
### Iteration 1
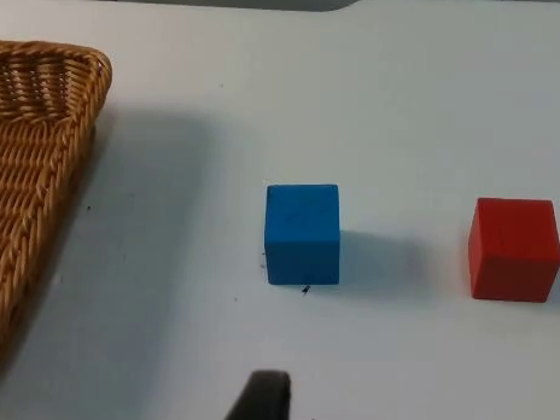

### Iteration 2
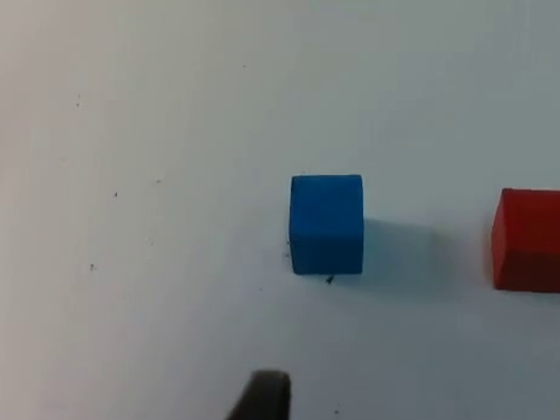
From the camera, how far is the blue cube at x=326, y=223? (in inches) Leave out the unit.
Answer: 18.6
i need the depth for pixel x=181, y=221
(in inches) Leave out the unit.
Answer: 21.6
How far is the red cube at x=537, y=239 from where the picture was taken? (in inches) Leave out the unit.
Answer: 18.0
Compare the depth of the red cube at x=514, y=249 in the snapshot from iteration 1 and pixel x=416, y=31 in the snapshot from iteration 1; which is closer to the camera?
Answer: red cube at x=514, y=249 in the snapshot from iteration 1
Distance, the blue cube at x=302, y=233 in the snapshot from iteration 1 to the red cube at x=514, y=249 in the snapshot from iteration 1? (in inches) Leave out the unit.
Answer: 5.3
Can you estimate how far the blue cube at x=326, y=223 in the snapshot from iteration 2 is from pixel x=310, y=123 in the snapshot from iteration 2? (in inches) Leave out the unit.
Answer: 5.7
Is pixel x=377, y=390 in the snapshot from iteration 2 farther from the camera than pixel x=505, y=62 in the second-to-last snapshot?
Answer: no
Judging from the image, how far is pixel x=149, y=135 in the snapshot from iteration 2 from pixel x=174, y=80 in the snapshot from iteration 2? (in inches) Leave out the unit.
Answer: 2.5
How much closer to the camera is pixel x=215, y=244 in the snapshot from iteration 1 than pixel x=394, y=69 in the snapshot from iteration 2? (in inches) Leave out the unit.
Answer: 3.6
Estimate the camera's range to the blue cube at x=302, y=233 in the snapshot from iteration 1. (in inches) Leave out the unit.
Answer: 18.5
